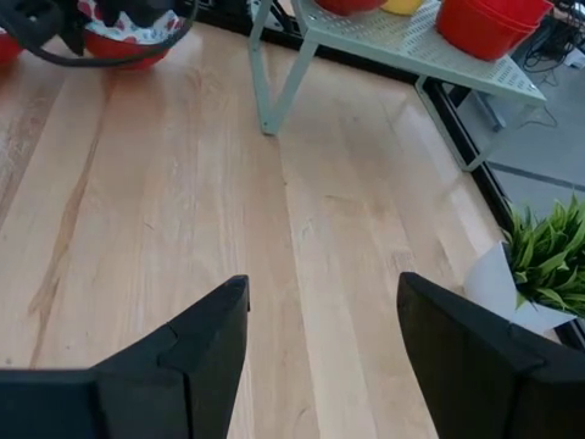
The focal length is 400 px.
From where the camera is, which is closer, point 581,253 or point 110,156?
point 581,253

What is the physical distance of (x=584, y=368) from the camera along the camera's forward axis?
0.191 feet

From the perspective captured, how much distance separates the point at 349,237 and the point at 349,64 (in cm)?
37.1

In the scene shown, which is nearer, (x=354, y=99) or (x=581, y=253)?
(x=581, y=253)

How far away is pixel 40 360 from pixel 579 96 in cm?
487.7

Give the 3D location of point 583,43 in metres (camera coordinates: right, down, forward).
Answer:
(1.953, -1.185, 2.682)

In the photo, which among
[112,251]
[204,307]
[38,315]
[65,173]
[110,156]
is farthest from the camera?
[110,156]

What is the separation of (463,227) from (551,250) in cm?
16.4

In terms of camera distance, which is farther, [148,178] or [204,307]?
[148,178]

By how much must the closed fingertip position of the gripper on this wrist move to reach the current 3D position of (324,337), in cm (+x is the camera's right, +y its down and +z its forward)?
(1.9, 7.8, 21.4)

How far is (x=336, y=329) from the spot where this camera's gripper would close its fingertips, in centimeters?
23.8

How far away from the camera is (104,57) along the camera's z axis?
40.3 centimetres

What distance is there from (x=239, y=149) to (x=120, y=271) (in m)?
0.19

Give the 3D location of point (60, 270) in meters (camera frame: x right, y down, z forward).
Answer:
(-0.168, 0.037, 0.278)

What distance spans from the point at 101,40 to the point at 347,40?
24.5cm

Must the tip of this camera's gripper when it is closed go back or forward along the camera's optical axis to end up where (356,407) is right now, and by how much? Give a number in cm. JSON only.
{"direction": "forward", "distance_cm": 18.7}

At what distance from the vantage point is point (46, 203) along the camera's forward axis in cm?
30.7

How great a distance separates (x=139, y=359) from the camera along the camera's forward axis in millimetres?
59

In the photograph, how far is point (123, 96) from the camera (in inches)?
16.31

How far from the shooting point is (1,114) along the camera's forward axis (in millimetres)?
344

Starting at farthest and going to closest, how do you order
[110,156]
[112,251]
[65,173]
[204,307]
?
[110,156] → [65,173] → [112,251] → [204,307]

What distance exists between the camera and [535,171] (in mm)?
2657

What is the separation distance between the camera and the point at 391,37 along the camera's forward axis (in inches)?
16.81

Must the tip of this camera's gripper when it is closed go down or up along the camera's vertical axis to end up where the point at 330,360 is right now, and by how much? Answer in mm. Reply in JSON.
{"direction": "down", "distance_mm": 93}

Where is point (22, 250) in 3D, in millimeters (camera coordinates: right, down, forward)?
(-196, 22, 277)

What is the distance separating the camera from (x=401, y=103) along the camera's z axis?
64.2 centimetres

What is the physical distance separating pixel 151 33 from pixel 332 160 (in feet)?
0.86
